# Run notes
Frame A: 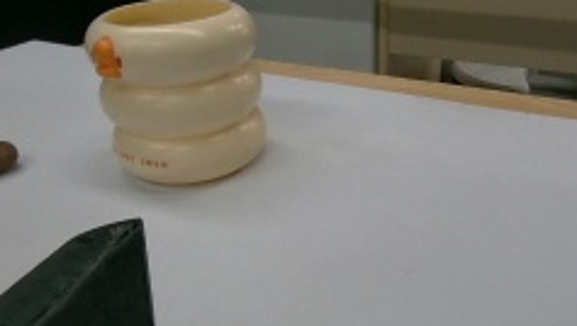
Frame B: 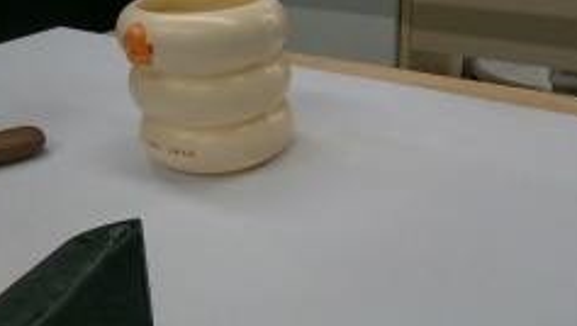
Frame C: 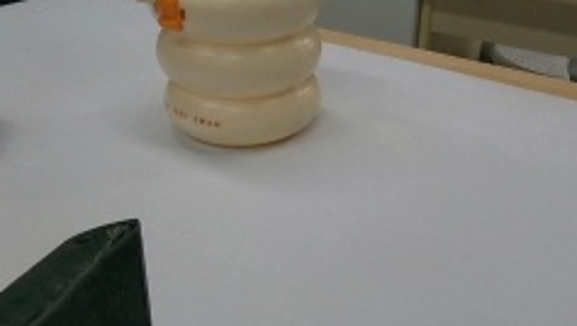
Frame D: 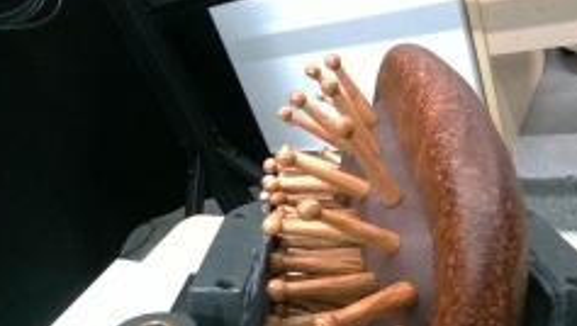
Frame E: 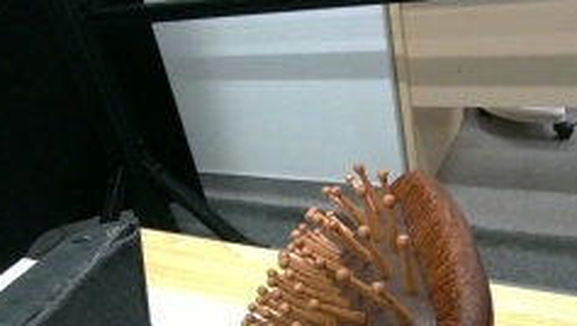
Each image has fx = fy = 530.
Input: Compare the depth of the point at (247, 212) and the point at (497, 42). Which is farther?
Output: Comparing how far the point at (247, 212) and the point at (497, 42) are from the camera, the farther is the point at (247, 212).
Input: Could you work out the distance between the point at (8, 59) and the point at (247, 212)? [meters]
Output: Between the point at (8, 59) and the point at (247, 212), the distance is 0.783 m.
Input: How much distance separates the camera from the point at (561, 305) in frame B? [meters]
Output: As far as I can tell, the point at (561, 305) in frame B is 0.217 m from the camera.
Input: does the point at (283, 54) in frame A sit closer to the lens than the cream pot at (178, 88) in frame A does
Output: No.
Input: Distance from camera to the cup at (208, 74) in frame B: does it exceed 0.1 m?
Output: Yes.
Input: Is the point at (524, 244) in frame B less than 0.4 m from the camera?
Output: Yes.
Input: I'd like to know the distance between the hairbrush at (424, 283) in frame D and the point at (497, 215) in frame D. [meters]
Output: The real-world distance between the hairbrush at (424, 283) in frame D and the point at (497, 215) in frame D is approximately 0.015 m.
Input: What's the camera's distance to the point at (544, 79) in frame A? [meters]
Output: The estimated depth of the point at (544, 79) in frame A from the camera is 1.969 m.
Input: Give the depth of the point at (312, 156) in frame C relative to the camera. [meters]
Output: Seen from the camera, the point at (312, 156) in frame C lies at a depth of 0.327 m.
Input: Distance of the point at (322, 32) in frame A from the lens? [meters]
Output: The distance between the lens and the point at (322, 32) in frame A is 1.621 m.
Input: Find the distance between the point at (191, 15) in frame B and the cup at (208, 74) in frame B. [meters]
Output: The estimated distance from the cup at (208, 74) in frame B to the point at (191, 15) in frame B is 0.032 m.
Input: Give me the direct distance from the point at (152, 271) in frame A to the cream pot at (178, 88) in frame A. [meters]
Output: The direct distance between the point at (152, 271) in frame A and the cream pot at (178, 88) in frame A works out to 0.108 m.
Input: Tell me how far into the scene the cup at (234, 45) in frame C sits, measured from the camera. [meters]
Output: Relative to the camera, the cup at (234, 45) in frame C sits at a depth of 0.304 m.
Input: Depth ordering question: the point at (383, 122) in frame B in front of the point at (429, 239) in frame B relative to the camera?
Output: No.
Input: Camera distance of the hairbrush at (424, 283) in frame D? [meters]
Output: The distance between the lens and the hairbrush at (424, 283) in frame D is 0.074 m.
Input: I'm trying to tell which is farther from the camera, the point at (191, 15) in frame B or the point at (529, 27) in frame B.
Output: Out of the point at (191, 15) in frame B and the point at (529, 27) in frame B, the one further from the camera is the point at (529, 27) in frame B.
